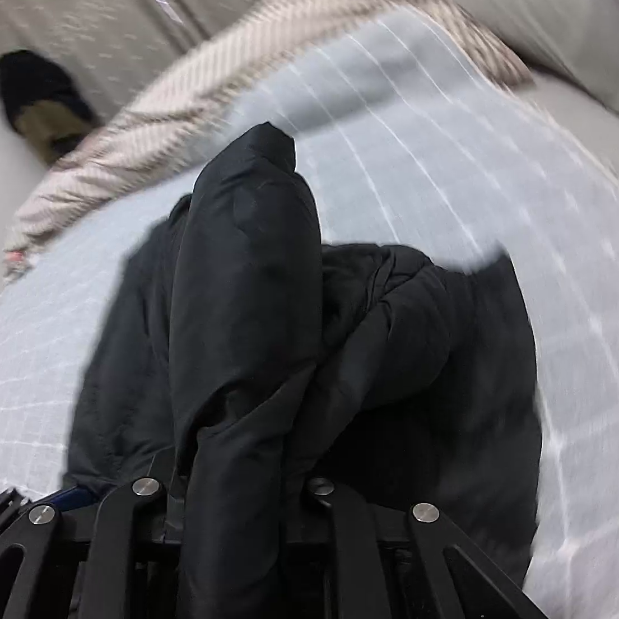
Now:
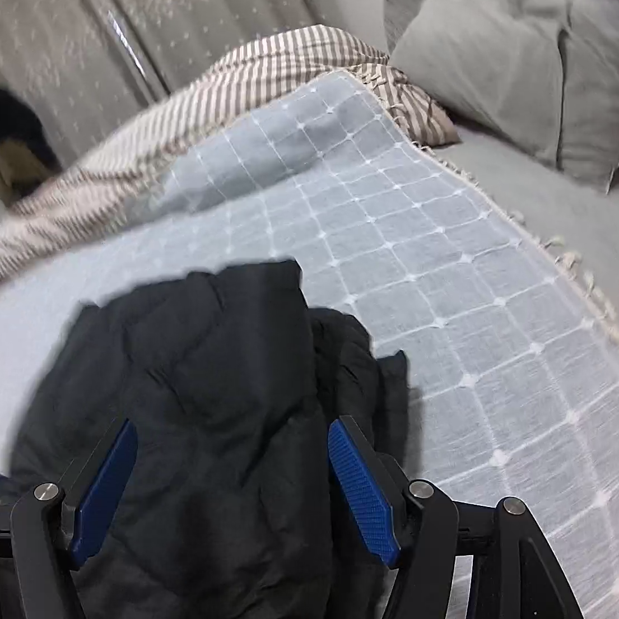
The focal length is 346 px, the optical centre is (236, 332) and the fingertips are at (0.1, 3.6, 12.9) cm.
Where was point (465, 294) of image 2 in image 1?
[574, 235]
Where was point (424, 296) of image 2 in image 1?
[537, 231]
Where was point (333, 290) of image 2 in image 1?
[449, 223]
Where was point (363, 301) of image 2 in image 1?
[476, 231]
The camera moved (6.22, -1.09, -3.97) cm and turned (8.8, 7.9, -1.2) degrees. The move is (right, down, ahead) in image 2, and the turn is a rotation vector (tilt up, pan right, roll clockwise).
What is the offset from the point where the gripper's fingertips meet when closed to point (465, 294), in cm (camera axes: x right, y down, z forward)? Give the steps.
Match in image 1: (574, 235)
Lens distortion: too large to triangulate
Depth by eye: about 26.7 cm
Right of the camera: about 21.0 cm
Down from the camera: about -3.5 cm
Offset = (right, down, depth) - fingertips = (21.0, -3.5, 26.7) - (0.1, 3.6, 12.9) = (20.9, -7.1, 13.8) cm
Would the fingertips close on that exact spot? no
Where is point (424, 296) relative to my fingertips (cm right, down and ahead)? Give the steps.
Match in image 1: (537, 231)
Lens distortion: too large to triangulate
Depth by eye: about 28.8 cm
Right of the camera: about 17.5 cm
Down from the camera: about -3.4 cm
Offset = (right, down, depth) - fingertips = (17.5, -3.4, 28.8) - (0.1, 3.6, 12.9) = (17.4, -7.0, 15.9) cm
Would the fingertips close on that exact spot? no
